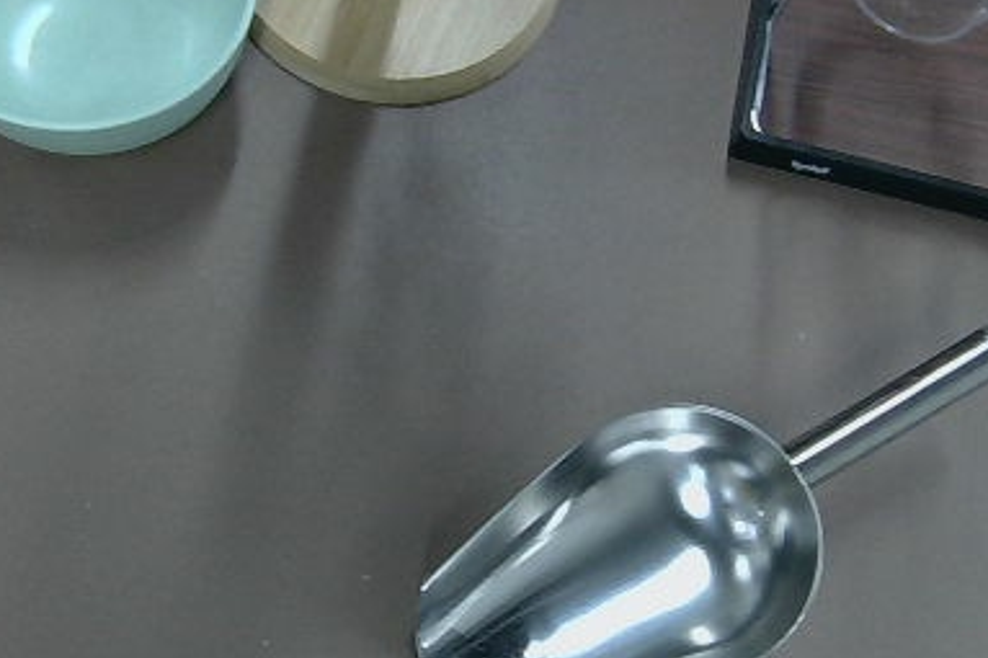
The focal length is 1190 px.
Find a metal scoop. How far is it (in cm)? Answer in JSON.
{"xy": [653, 566], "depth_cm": 42.8}
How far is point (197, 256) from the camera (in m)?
0.472
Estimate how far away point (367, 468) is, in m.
0.454
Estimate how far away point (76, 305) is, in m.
0.461
